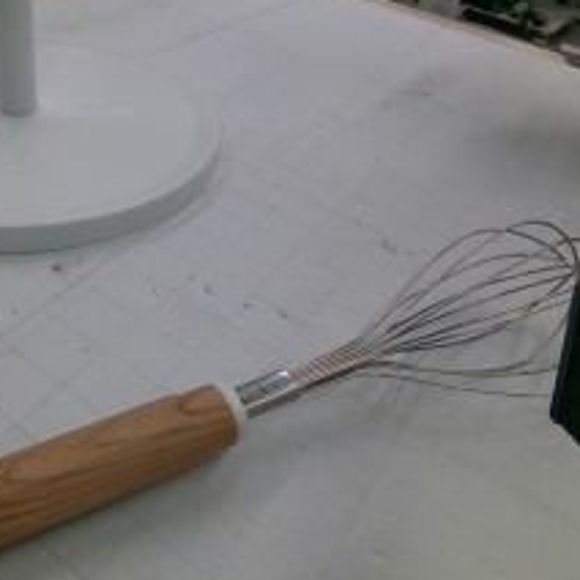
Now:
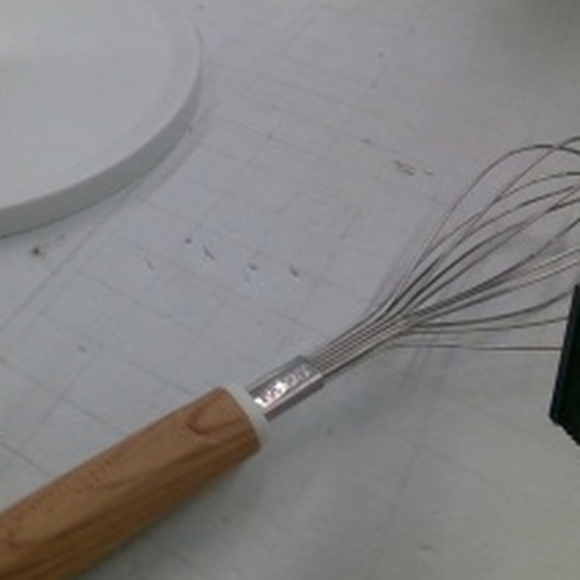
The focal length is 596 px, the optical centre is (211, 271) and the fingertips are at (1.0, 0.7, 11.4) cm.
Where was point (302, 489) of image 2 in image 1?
[272, 487]
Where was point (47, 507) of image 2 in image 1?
[43, 456]
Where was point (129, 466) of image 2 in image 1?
[121, 432]
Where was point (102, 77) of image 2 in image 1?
[134, 140]
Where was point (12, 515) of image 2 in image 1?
[10, 459]
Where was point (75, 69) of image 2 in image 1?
[111, 131]
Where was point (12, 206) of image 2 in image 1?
[42, 226]
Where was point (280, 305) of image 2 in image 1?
[267, 338]
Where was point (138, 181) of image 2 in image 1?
[153, 226]
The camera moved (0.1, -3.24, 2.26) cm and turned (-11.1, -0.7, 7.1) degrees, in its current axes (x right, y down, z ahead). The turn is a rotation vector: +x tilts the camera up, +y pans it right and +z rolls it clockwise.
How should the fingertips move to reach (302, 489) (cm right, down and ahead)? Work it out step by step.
Same point in image 1: (272, 487)
Lens distortion: small
Corrected for the turn = (272, 487) rotated by (11.1, 0.7, -7.1) degrees = (294, 355)
Shift in y = 355 - 489 = -134 px
Pixels from centre = 355 - 271 = 84 px
Depth = (focal length * move down - pixels from centre * move ahead) / shift = (596 * (-3.24) - 84 * 2.26) / (-134) = (-1931.04 - 189.84) / (-134) = -2120.88 / (-134) = 15.8 cm
Right of the camera = (x - centre x) * depth / focal length = (302 - 211) * 15.8 / 596 = 2.4 cm
Down from the camera = (y - centre y) * depth / focal length = (489 - 271) * 15.8 / 596 = 5.8 cm
From the fingertips = (right, down, depth) - fingertips = (2.4, 5.8, 15.8) - (1.0, 0.7, 11.4) = (1.4, 5.1, 4.4) cm
Would closing now pinch that exact spot? no
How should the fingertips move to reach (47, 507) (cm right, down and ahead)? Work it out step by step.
Same point in image 1: (43, 456)
Lens distortion: small
Corrected for the turn = (43, 456) rotated by (11.1, 0.7, -7.1) degrees = (74, 353)
Shift in y = 353 - 507 = -154 px
Pixels from centre = 353 - 271 = 82 px
Depth = (focal length * move down - pixels from centre * move ahead) / shift = (596 * (-3.24) - 82 * 2.26) / (-154) = (-1931.04 - 185.32) / (-154) = -2116.36 / (-154) = 13.7 cm
Right of the camera = (x - centre x) * depth / focal length = (47 - 211) * 13.7 / 596 = -3.8 cm
Down from the camera = (y - centre y) * depth / focal length = (507 - 271) * 13.7 / 596 = 5.4 cm
From the fingertips = (right, down, depth) - fingertips = (-3.8, 5.4, 13.7) - (1.0, 0.7, 11.4) = (-4.8, 4.7, 2.3) cm
Would closing now pinch that exact spot? no
